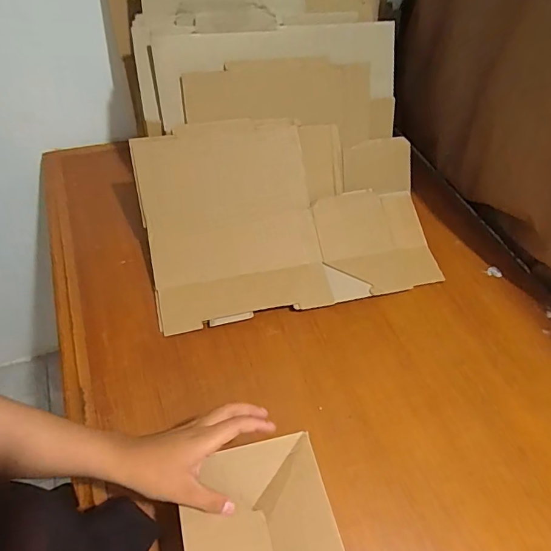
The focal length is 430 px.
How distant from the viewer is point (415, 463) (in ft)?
1.804

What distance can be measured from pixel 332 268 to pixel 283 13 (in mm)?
410

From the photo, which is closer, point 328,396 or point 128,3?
point 328,396

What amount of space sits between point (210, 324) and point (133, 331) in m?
0.111

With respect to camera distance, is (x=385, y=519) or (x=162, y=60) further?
(x=162, y=60)

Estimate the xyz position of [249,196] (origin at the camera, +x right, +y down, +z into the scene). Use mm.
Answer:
(-43, -132, 724)

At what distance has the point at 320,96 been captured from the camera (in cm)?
73.1

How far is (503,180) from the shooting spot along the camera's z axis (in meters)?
0.727

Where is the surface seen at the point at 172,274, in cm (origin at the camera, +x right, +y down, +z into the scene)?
(-16.1, -0.1, 67.7)

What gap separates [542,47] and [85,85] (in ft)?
2.633

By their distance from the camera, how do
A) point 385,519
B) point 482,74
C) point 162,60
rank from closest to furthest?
1. point 385,519
2. point 162,60
3. point 482,74

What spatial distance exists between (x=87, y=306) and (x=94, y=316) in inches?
1.08

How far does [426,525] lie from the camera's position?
50.4 centimetres

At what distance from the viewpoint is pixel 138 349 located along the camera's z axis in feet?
2.022

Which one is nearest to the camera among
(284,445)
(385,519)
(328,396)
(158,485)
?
(158,485)

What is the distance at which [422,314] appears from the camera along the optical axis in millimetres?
684

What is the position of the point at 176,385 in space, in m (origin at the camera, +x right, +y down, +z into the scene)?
(-0.134, 0.149, 0.589)

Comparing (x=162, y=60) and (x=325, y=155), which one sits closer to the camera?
(x=162, y=60)

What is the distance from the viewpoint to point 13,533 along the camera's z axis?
21.3 centimetres

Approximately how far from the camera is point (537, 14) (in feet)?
1.930

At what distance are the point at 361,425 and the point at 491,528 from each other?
18.1 cm

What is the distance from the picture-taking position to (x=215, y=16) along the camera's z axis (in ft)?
2.233

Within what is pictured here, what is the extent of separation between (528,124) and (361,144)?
258 millimetres
